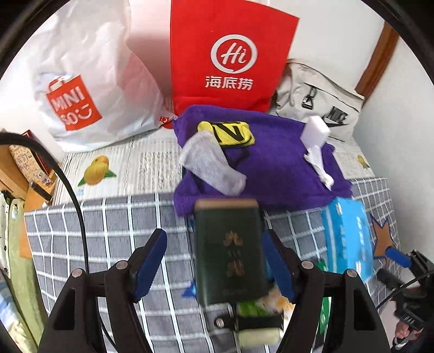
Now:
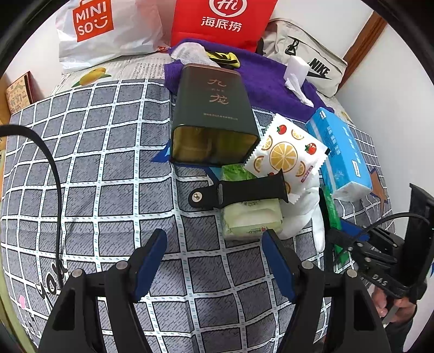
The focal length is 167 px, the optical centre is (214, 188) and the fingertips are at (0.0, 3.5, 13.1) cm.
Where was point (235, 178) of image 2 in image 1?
[248, 312]
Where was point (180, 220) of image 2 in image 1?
[209, 339]
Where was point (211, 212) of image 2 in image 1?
[230, 329]
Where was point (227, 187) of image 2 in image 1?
[241, 321]
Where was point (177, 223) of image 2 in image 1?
[207, 341]
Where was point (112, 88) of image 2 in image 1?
[123, 212]
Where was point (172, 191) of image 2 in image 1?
[202, 322]
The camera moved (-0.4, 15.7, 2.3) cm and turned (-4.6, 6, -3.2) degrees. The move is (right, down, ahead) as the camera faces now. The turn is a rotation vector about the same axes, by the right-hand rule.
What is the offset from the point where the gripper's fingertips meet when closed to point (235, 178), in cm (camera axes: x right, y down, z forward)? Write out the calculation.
In image 1: (248, 312)
Lens distortion: too large to triangulate
Depth: about 16.3 cm
Right of the camera = (x - centre x) * depth / focal length = (235 - 214) * 16.3 / 167 = 2.0 cm
Down from the camera = (y - centre y) * depth / focal length = (178 - 188) * 16.3 / 167 = -1.0 cm
Offset = (right, down, depth) - fingertips = (2.0, -1.0, 16.3) - (0.0, 3.5, 13.1) = (2.0, -4.5, 3.2) cm
Would the fingertips close on that exact spot? no
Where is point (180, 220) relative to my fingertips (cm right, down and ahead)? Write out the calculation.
In image 1: (209, 339)
Lens distortion: too large to triangulate
Depth: about 14.3 cm
Right of the camera = (x - centre x) * depth / focal length = (180 - 214) * 14.3 / 167 = -2.9 cm
Down from the camera = (y - centre y) * depth / focal length = (220 - 188) * 14.3 / 167 = 2.7 cm
Offset = (right, down, depth) - fingertips = (-2.9, 2.7, 14.3) - (0.0, 3.5, 13.1) = (-2.9, -0.8, 1.2) cm
Would the fingertips close on that exact spot? maybe
